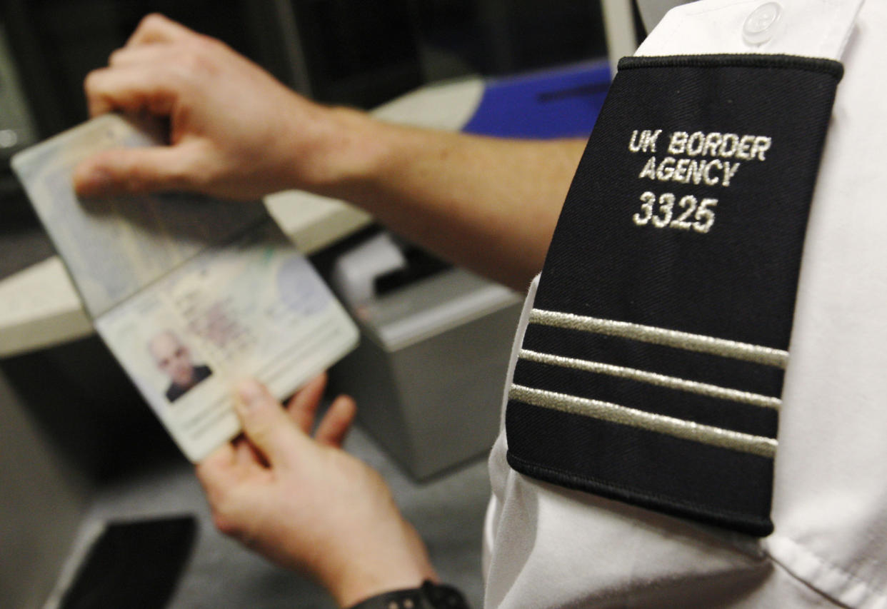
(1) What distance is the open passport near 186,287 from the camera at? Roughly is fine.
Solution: 43 centimeters
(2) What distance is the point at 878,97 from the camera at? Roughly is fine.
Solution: 25 centimeters
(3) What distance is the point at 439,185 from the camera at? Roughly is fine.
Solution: 43 centimeters
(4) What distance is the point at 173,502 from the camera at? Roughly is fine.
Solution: 52 centimeters
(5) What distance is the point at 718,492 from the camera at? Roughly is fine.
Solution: 24 centimeters
